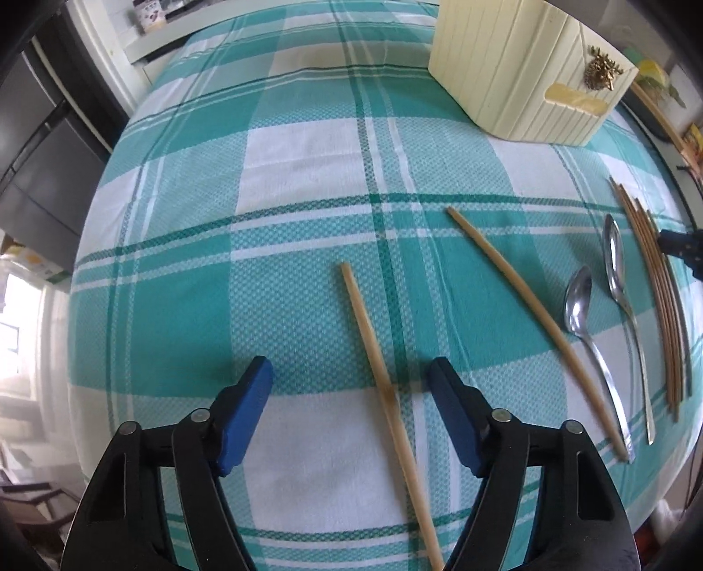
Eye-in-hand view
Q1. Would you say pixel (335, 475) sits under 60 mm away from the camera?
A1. no

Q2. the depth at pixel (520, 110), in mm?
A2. about 130 mm

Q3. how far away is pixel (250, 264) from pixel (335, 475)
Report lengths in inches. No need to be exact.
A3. about 4 in

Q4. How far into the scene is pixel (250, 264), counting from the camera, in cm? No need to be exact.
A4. about 13 cm

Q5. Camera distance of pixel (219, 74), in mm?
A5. about 201 mm

